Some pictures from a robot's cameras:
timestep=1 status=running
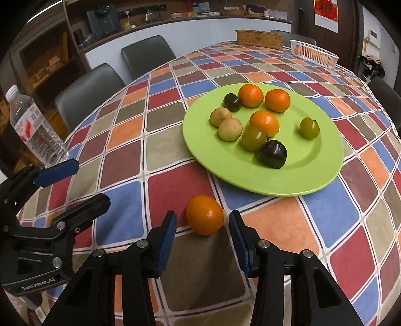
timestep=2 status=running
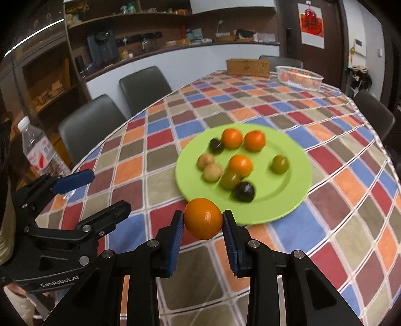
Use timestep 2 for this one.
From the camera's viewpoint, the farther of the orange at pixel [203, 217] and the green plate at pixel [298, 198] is the green plate.
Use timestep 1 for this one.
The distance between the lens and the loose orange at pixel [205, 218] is 0.11 m.
